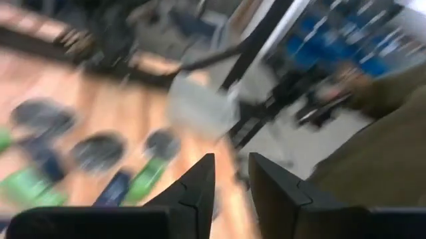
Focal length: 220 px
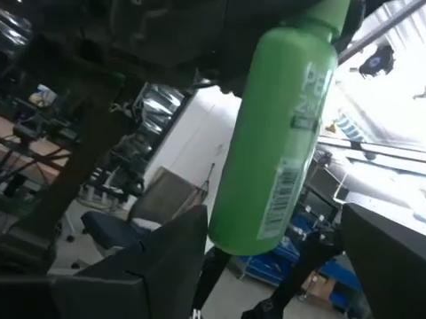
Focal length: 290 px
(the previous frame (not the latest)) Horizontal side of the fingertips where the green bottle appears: left
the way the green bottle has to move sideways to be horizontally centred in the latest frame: left.
